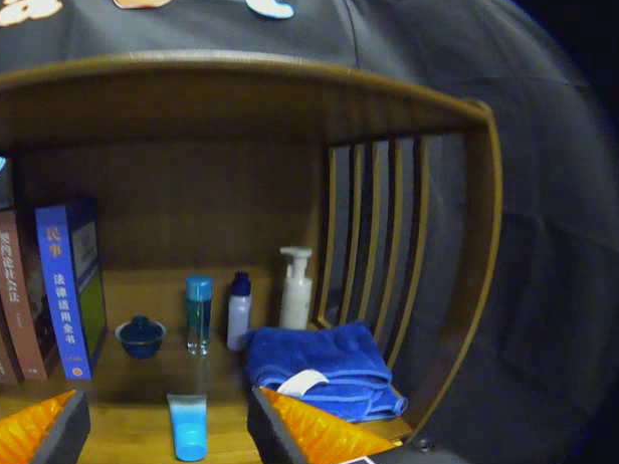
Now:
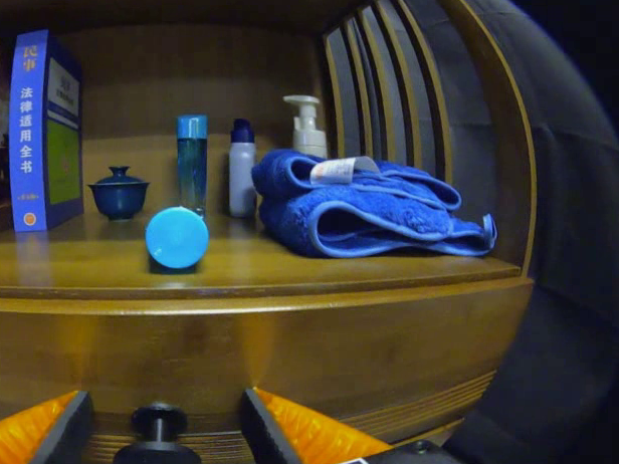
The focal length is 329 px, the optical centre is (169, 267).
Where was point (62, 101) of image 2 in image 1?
[86, 262]
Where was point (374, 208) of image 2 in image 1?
hidden
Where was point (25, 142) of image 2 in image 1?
[66, 321]
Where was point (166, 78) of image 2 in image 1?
[177, 212]
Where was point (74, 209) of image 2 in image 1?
[103, 337]
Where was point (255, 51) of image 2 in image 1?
[263, 175]
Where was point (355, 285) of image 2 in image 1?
out of view
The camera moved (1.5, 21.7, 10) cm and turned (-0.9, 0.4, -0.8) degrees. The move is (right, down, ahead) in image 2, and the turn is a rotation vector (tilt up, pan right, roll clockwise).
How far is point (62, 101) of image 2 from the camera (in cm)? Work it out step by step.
In image 1: (86, 262)
Lens distortion: too large to triangulate
Depth by eye ≈ 34.7 cm
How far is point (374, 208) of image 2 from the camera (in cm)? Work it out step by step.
In image 1: hidden, so can't triangulate
Depth by eye ≈ 18.0 cm
